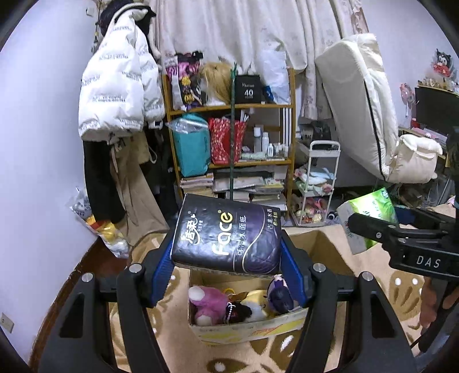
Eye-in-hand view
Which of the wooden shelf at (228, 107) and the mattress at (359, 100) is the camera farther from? The wooden shelf.
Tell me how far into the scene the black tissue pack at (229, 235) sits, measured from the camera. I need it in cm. Around 9.8 centimetres.
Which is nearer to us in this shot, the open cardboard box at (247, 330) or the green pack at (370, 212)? The nearer one is the green pack.
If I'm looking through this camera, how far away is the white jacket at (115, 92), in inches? Maybe 19.3 inches.
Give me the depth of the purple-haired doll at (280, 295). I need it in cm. Roughly 18.5 centimetres from the viewpoint.
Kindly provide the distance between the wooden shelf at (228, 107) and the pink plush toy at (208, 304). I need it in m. Roughly 0.871 metres in a straight line.
